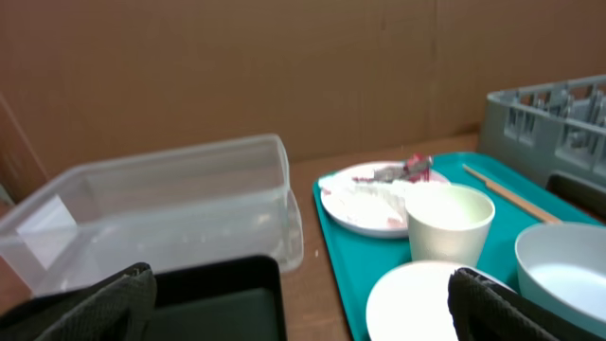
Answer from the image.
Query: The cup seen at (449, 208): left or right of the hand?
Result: right
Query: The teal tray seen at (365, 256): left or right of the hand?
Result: right
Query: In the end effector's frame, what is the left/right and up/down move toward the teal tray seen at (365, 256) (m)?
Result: right by 0.072, then down by 0.176
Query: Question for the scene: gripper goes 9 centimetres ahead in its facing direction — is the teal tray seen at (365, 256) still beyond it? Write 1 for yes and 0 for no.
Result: 1
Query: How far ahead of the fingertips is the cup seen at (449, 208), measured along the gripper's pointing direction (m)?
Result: 0.189
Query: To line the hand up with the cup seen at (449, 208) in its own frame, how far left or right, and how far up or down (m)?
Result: right by 0.147, then down by 0.097
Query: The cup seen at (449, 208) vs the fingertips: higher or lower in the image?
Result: higher
